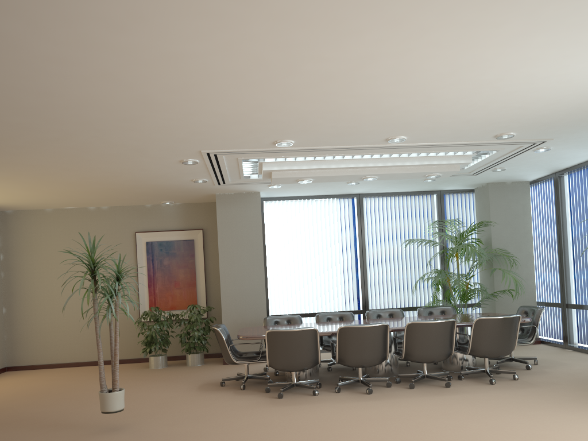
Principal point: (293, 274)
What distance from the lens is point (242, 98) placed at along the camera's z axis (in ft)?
14.5

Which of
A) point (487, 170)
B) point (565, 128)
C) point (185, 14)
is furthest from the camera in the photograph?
point (487, 170)

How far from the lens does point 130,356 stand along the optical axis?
9748mm

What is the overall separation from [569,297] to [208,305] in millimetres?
6491

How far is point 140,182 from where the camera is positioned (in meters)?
7.73

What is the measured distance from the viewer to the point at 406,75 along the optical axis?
4.09 meters

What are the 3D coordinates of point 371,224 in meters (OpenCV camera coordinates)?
(1.53, -0.99, 9.96)

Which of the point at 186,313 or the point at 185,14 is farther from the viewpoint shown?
the point at 186,313

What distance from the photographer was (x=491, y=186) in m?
9.38

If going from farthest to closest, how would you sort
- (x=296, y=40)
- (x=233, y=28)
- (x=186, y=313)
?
(x=186, y=313) > (x=296, y=40) > (x=233, y=28)

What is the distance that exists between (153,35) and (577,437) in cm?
447

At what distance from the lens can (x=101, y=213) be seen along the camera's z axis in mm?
9745

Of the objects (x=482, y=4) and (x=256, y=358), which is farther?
(x=256, y=358)

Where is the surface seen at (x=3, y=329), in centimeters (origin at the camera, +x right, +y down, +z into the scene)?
(-548, 105, 954)

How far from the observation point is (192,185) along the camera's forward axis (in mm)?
8167

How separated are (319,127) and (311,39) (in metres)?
1.98

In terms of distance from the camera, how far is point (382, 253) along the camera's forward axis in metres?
9.98

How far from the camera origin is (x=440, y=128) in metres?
5.68

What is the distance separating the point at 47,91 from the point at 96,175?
3.15 metres

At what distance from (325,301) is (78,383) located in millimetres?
4590

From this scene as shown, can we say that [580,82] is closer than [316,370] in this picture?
Yes

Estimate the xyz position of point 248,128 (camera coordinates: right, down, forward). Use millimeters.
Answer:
(-476, -1522, 5276)

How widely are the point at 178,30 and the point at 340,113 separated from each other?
2131mm
